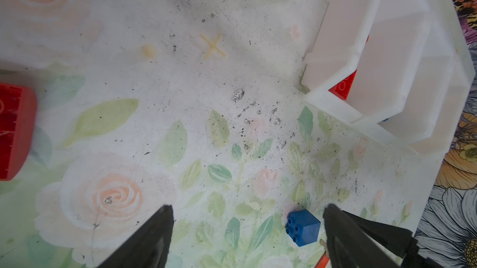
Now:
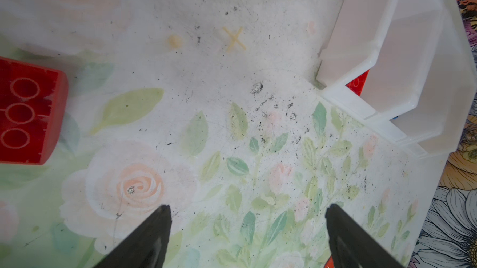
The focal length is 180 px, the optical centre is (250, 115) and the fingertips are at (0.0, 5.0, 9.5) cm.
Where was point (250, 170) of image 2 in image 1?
[233, 177]
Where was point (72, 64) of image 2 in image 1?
[41, 78]
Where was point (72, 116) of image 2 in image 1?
[43, 130]
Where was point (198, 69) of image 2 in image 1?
[175, 78]
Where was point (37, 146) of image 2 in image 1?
[4, 162]
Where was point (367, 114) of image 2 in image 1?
[353, 118]
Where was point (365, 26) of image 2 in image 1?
[347, 31]
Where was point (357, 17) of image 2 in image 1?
[340, 20]
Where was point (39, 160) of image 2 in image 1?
[6, 176]
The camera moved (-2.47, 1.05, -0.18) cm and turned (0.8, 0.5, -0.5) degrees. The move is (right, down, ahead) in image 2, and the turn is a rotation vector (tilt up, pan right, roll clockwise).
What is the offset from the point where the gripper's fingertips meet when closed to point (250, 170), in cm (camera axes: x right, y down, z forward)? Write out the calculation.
In image 1: (233, 177)
Lens distortion: small
Without the rotation = (233, 177) rotated by (-0.8, -0.5, 0.5) degrees = (231, 180)
Parallax in x = 231 - 250 = -19 px
Pixels from centre = 231 - 250 = -19 px
Depth = (focal length * move right - pixels from centre * move ahead) / parallax = (180 * (-2.47) - (-19) * (-0.18)) / (-19) = (-444.6 - 3.42) / (-19) = -448.02 / (-19) = 23.6 cm
Right of the camera ~ 0.0 cm
Down from the camera ~ 6.9 cm
Offset = (right, down, depth) - fingertips = (0.0, 6.9, 23.6) - (0.0, 5.0, 9.5) = (0.0, 1.9, 14.1) cm
Between the fingers? no
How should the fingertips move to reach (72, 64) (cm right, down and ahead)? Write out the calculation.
In image 1: (41, 78)
Lens distortion: small
Without the rotation = (41, 78) rotated by (-0.8, -0.5, 0.5) degrees = (38, 78)
Parallax in x = 38 - 72 = -34 px
Pixels from centre = 38 - 250 = -212 px
Depth = (focal length * move right - pixels from centre * move ahead) / parallax = (180 * (-2.47) - (-212) * (-0.18)) / (-34) = (-444.6 - 38.16) / (-34) = -482.76 / (-34) = 14.2 cm
Right of the camera ~ -14.1 cm
Down from the camera ~ -3.7 cm
Offset = (right, down, depth) - fingertips = (-14.1, -3.7, 14.2) - (0.0, 5.0, 9.5) = (-14.1, -8.7, 4.7) cm
Between the fingers? no
